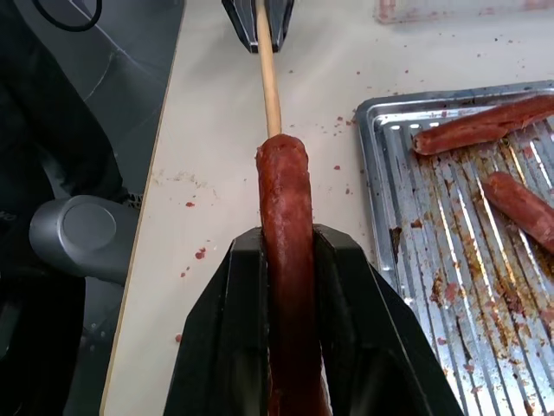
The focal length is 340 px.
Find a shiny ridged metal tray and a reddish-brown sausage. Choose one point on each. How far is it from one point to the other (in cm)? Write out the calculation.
Shiny ridged metal tray: pixel (473, 277), depth ≈ 18.1 cm
Reddish-brown sausage: pixel (281, 158), depth ≈ 9.3 cm
Difference across the image ≈ 11.7 cm
Depth difference = 18.1 − 9.3 = 8.8 cm
Total distance = √(difference across the image² + depth difference²) = √(11.7² + 8.8²) = 14.6 cm
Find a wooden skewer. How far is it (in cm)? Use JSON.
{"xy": [264, 35], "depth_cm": 12.9}
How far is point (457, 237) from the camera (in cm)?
19.3
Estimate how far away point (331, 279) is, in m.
0.070
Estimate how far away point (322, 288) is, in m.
0.078
